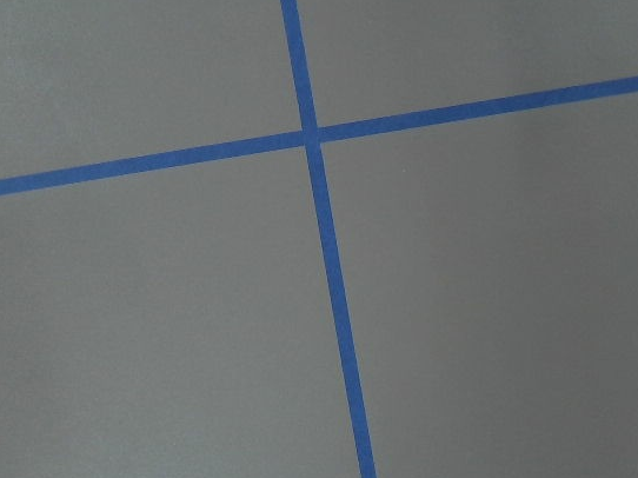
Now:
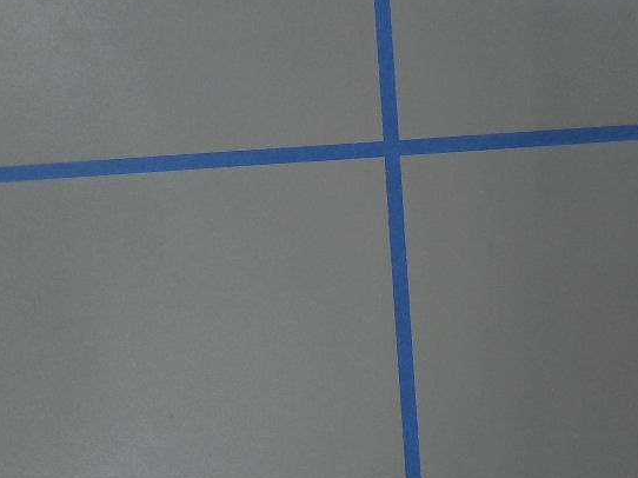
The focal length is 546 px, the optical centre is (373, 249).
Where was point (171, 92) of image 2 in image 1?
[87, 102]
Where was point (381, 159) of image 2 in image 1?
[302, 148]
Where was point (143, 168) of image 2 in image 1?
[67, 180]
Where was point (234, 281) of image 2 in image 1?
[169, 283]
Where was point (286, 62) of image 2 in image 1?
[198, 62]
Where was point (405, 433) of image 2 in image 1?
[353, 415]
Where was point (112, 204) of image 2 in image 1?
[40, 218]
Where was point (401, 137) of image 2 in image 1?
[319, 124]
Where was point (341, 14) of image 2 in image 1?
[248, 9]
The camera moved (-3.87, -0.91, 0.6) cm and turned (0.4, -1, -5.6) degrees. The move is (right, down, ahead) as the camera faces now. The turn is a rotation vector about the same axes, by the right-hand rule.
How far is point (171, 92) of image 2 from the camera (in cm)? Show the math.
Same point in image 1: (87, 102)
Lens distortion: small
Corrected for the turn = (87, 102) rotated by (-0.4, 1, 5.6) degrees = (115, 81)
Parallax in x = 115 - 171 = -56 px
Pixels from centre = 115 - 373 = -258 px
Depth = (focal length · move right - pixels from centre · move ahead) / parallax = (546 · (-3.87) - (-258) · 0.6) / (-56) = (-2113.02 - (-154.8)) / (-56) = -1958.22 / (-56) = 35.0 cm
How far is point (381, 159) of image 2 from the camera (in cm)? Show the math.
Same point in image 1: (302, 148)
Lens distortion: small
Corrected for the turn = (302, 148) rotated by (-0.4, 1, 5.6) degrees = (322, 146)
Parallax in x = 322 - 381 = -59 px
Pixels from centre = 322 - 373 = -51 px
Depth = (focal length · move right - pixels from centre · move ahead) / parallax = (546 · (-3.87) - (-51) · 0.6) / (-59) = (-2113.02 - (-30.6)) / (-59) = -2082.42 / (-59) = 35.3 cm
